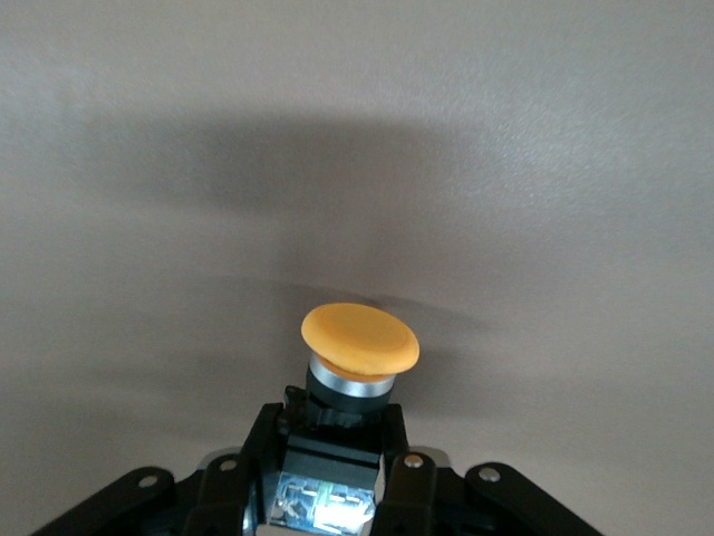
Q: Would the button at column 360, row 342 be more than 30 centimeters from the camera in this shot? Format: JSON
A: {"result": false}
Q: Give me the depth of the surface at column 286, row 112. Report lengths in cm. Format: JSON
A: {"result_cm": 15.4}
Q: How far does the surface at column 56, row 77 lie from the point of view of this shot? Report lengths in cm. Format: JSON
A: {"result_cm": 15.8}
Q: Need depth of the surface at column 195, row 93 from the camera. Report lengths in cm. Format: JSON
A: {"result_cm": 15.5}
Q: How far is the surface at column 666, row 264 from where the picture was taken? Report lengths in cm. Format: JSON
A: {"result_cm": 15.6}
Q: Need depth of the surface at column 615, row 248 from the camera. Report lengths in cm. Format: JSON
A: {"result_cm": 15.6}
